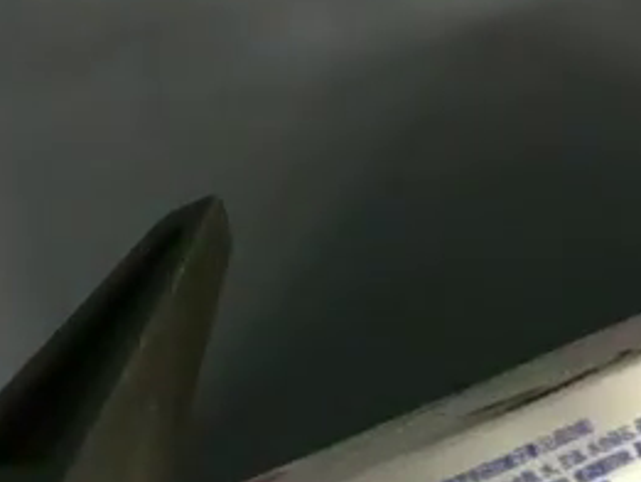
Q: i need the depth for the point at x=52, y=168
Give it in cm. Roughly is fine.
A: 17
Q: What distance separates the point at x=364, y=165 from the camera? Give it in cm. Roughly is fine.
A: 17
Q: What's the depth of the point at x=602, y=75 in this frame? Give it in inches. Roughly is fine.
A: 7
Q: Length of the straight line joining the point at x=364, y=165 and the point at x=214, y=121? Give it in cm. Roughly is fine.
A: 3
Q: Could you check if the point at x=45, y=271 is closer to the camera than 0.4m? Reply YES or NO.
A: YES
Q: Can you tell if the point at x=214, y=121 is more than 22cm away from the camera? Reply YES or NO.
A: NO
